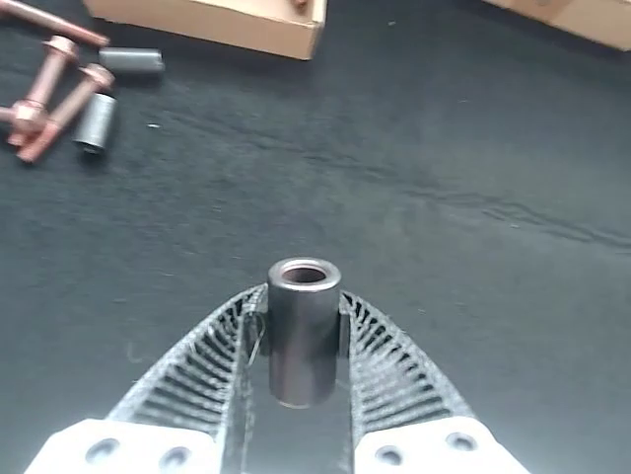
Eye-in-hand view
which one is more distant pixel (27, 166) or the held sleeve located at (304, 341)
pixel (27, 166)

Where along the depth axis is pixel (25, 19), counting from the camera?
0.29 m

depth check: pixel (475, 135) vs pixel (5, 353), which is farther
pixel (475, 135)

